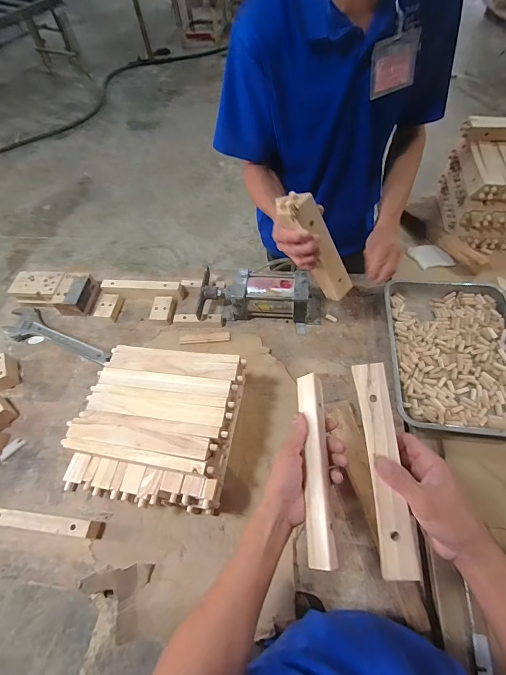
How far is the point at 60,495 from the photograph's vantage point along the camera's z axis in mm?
658

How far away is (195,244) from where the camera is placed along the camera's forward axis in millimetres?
2136

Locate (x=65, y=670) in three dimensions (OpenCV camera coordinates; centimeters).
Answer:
(-64.9, 115.3, 113.4)

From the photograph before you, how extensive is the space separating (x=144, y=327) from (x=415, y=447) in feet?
2.280

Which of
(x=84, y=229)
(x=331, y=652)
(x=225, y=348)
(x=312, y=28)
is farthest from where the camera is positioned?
(x=84, y=229)

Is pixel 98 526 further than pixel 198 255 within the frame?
No

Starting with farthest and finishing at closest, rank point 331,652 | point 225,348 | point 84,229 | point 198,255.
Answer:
point 84,229
point 198,255
point 225,348
point 331,652

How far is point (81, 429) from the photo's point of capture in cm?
56.1

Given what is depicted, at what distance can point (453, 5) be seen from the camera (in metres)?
0.584

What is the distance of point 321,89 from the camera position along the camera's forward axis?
62.0cm

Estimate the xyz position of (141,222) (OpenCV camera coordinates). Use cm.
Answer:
(-77.8, -80.4, 228.8)

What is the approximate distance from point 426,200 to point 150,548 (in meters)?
1.181

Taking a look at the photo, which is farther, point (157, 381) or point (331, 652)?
point (157, 381)

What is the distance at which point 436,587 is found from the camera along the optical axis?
561 mm

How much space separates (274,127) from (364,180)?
0.871ft

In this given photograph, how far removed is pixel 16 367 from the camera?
0.823 metres

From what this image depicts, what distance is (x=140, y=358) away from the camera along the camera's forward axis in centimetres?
63.6

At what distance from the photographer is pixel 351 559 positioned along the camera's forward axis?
57.2 centimetres

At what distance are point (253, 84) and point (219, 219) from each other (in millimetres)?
1728

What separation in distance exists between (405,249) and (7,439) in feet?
3.685

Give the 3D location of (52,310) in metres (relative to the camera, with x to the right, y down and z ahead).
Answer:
(-0.557, -0.076, 0.908)

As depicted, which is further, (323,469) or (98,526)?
(98,526)

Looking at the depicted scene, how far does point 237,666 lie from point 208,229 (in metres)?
2.187
